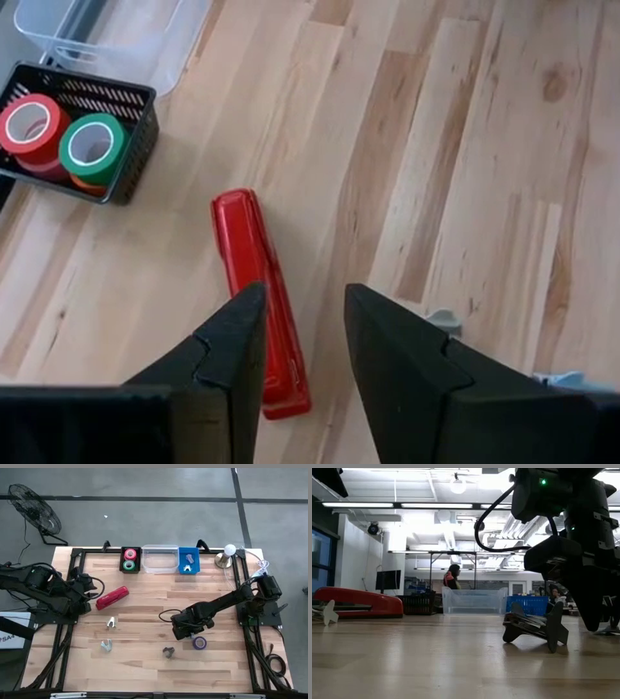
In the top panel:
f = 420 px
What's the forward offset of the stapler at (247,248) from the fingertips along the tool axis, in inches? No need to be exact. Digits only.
8

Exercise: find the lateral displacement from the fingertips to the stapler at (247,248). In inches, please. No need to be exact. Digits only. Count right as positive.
-1

